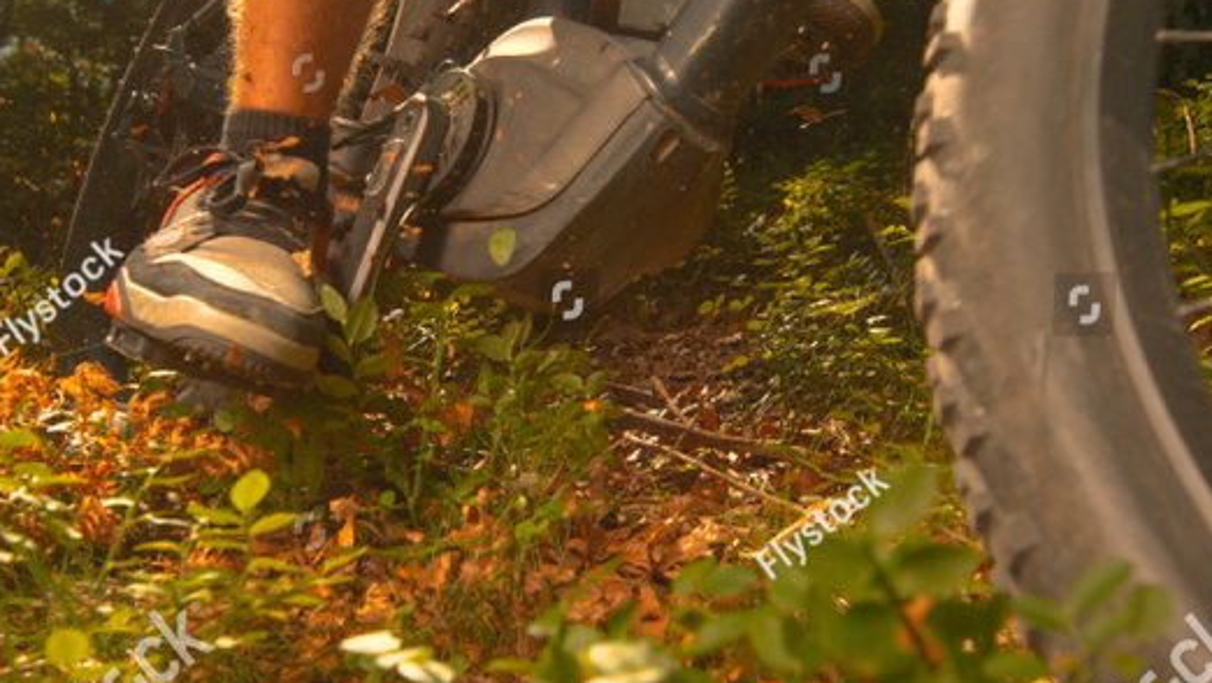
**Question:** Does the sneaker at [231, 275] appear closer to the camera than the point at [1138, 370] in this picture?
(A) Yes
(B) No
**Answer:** (B)

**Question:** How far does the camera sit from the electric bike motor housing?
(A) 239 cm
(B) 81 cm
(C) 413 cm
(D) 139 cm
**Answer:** (B)

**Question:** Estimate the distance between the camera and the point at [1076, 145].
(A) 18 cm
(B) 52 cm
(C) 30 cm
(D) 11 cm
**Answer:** (B)

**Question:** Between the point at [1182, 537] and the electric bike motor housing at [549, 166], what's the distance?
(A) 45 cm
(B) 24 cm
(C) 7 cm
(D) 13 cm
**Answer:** (A)

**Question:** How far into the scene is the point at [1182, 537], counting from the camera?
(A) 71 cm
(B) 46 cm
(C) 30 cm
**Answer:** (B)

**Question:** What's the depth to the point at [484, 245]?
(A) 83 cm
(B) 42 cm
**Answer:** (A)

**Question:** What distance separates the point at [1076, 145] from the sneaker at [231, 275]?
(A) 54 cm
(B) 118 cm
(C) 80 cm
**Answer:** (A)

